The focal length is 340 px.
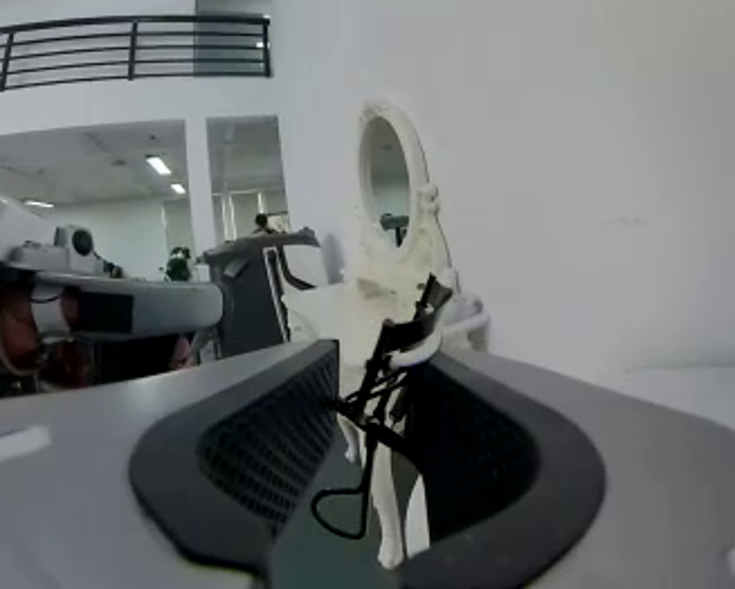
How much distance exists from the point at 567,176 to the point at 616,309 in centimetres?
30.5

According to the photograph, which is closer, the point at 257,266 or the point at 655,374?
the point at 655,374

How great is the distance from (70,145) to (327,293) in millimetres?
3512

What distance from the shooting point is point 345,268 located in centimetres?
204.4

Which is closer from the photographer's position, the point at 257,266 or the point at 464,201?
the point at 464,201

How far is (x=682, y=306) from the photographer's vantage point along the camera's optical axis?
505 millimetres

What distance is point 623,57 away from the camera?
427mm

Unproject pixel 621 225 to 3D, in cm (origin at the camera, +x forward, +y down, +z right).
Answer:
(56.9, -10.6, 50.4)

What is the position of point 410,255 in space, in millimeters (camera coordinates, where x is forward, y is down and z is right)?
(1260, -142, 159)

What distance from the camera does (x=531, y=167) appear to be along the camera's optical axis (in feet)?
2.36

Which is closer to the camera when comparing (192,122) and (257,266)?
(257,266)

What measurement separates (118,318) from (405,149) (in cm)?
109.6

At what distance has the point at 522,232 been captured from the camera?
0.81 metres

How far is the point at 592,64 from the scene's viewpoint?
1.597 ft

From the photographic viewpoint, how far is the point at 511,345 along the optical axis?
959 millimetres

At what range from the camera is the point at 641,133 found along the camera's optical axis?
465 mm

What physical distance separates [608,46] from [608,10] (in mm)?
74
